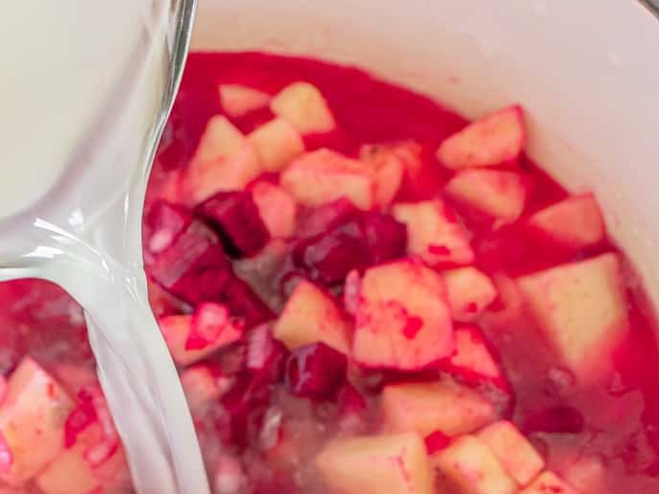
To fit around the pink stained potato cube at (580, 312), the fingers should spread 2.1 centimetres.
